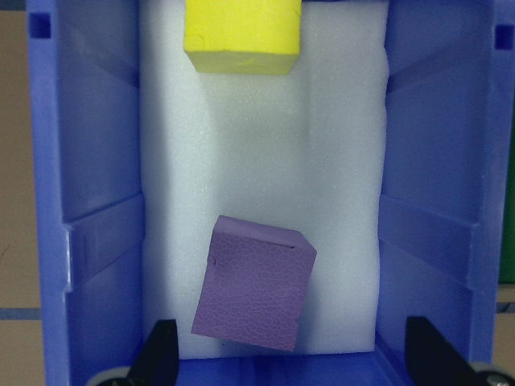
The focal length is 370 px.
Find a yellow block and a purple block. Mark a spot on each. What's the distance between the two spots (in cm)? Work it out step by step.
Yellow block: pixel (240, 31), depth ≈ 19.8 cm
Purple block: pixel (256, 284), depth ≈ 21.3 cm
Gap in the image plane ≈ 13.8 cm
Depth gap = 21.3 − 19.8 = 1.5 cm
Straight-line distance = √(gap in the image plane² + depth gap²) = √(13.8² + 1.5²) = 13.9 cm
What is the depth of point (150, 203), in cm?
26.2
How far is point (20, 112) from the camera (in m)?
0.284
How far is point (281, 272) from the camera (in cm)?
21.3
